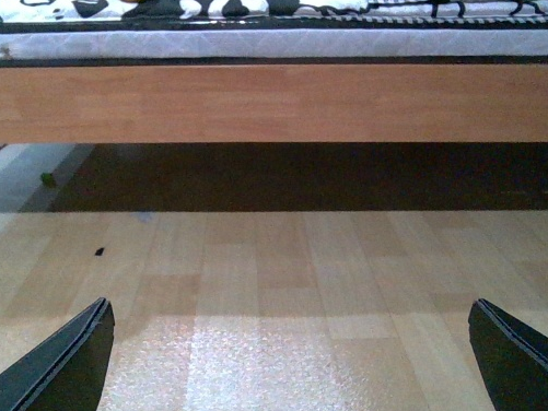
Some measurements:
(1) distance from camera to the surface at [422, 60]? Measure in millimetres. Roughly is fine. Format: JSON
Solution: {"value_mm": 915}
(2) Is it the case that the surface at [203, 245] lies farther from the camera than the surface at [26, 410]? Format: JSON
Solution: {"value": true}
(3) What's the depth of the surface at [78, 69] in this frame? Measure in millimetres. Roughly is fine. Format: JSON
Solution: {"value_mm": 867}
